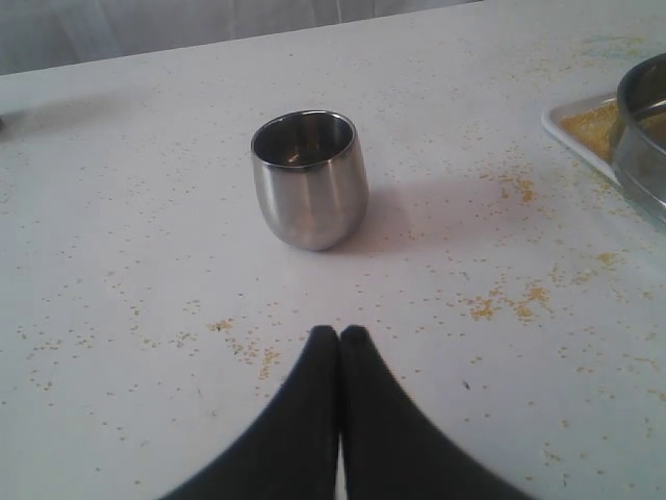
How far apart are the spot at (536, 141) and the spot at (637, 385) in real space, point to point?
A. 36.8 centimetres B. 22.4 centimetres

B. 22.4 centimetres

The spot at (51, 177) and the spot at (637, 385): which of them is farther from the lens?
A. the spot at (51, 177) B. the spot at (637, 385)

A. the spot at (51, 177)

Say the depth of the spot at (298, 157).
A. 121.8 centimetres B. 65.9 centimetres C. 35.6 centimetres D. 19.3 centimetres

C. 35.6 centimetres

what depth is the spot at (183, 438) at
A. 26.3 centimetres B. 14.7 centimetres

A. 26.3 centimetres

